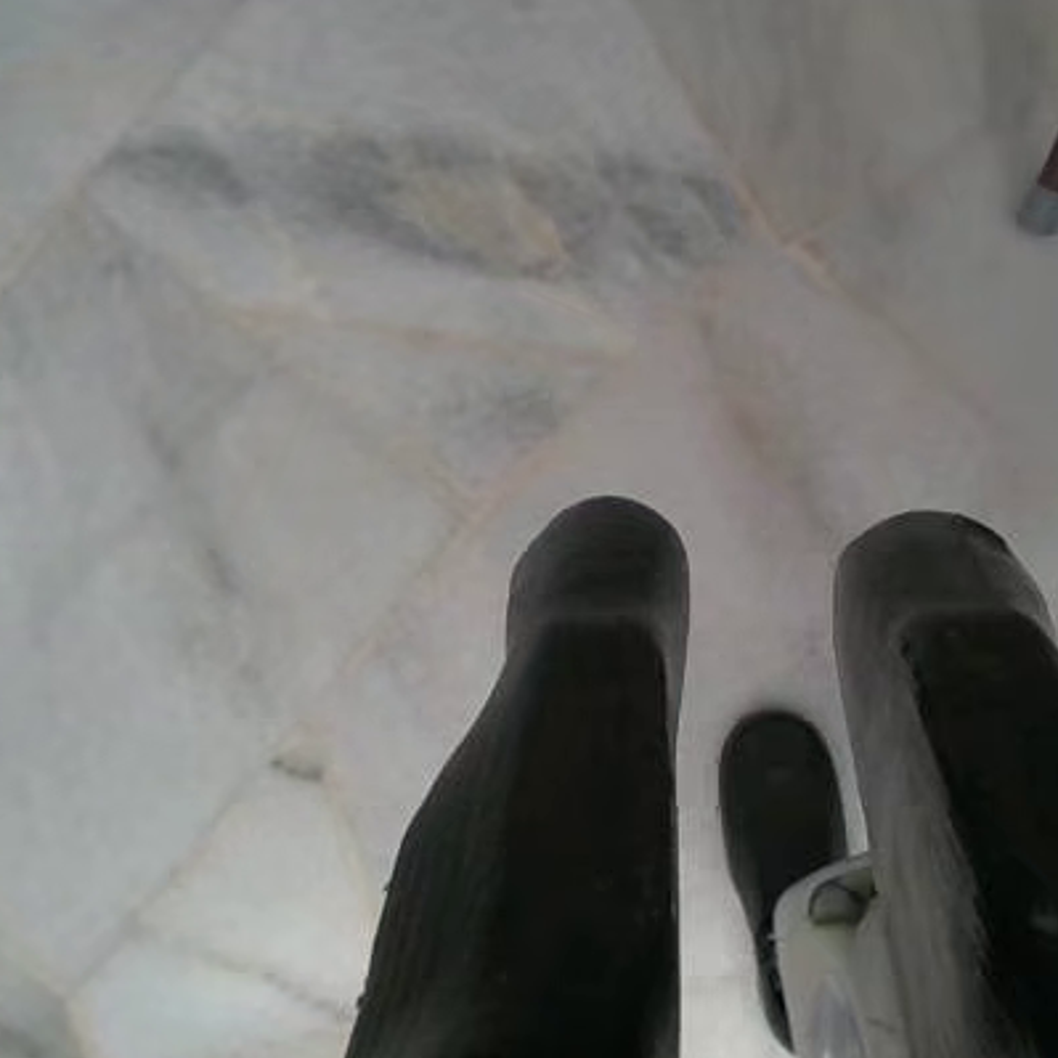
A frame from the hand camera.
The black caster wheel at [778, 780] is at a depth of 23.3 inches.
